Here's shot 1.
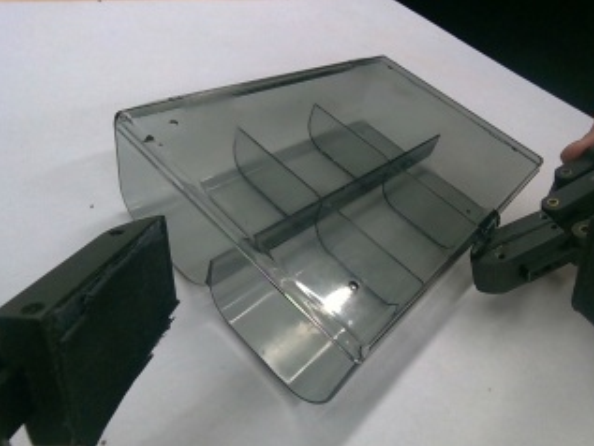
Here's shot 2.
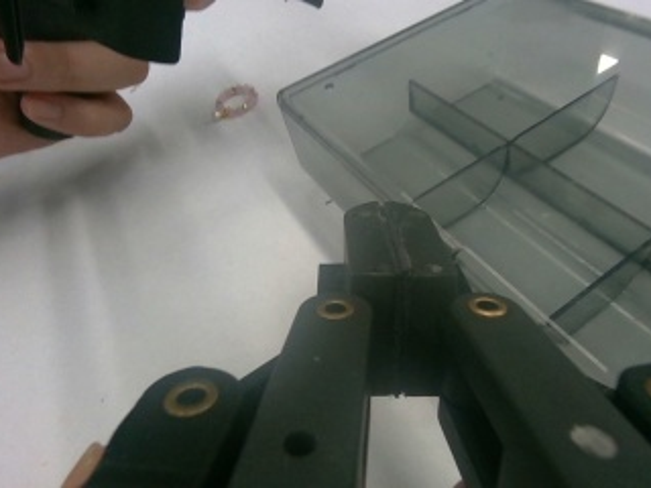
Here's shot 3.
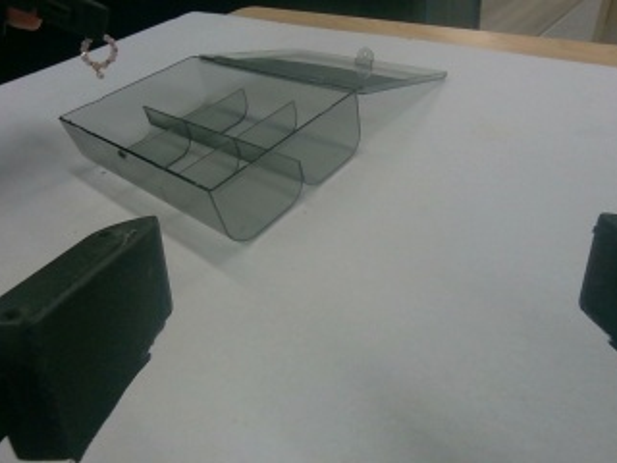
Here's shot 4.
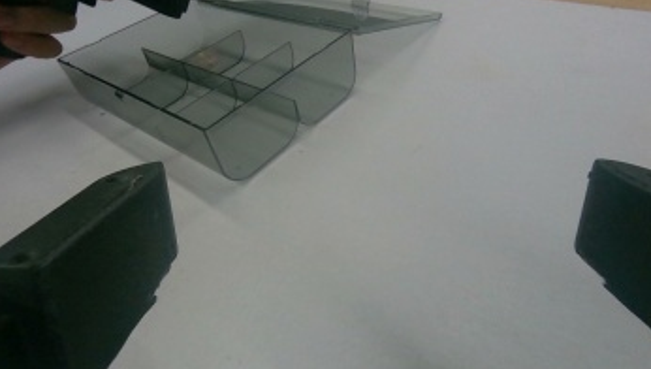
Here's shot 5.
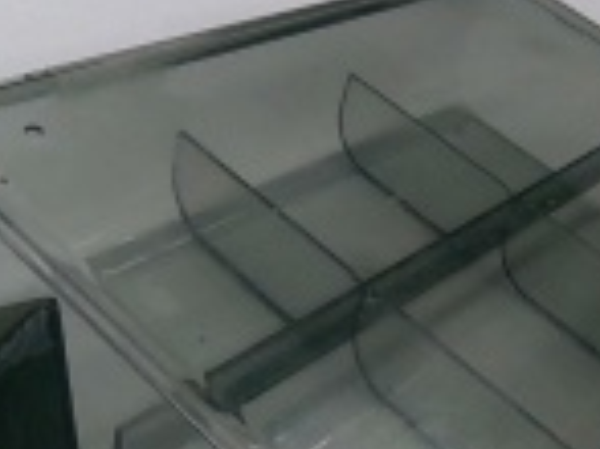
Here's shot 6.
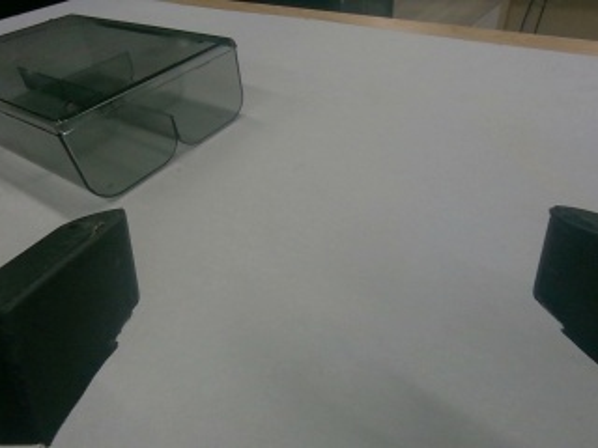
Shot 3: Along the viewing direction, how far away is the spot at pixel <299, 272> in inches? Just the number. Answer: 8.8
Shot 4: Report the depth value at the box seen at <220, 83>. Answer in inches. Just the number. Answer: 11.5
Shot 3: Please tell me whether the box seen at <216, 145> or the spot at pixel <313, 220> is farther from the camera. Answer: box seen at <216, 145>
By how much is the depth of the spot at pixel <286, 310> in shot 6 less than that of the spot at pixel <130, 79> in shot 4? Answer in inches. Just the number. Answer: 7.4
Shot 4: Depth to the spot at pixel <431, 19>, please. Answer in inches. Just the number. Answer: 13.9
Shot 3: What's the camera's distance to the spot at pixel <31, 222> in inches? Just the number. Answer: 12.0
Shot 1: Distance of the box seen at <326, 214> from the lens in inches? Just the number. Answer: 7.7
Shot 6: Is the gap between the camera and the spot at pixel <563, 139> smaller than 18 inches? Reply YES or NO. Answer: YES
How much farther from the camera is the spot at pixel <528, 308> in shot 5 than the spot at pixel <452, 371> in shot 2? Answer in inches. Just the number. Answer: 5.9
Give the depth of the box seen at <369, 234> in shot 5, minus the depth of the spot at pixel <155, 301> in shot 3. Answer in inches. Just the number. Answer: 6.1
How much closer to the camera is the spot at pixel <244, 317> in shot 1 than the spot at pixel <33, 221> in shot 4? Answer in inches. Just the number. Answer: 3.5
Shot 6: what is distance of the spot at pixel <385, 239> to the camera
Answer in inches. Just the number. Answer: 7.1
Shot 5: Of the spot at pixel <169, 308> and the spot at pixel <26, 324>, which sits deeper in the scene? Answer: spot at pixel <169, 308>
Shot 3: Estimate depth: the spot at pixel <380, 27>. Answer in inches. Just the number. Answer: 21.2
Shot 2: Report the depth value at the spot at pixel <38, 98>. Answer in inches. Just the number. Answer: 7.4
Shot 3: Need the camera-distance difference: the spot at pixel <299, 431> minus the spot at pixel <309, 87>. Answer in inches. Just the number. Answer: -5.3
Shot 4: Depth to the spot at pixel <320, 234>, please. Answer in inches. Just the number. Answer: 8.0
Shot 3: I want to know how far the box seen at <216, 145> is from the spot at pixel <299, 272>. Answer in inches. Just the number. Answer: 5.3
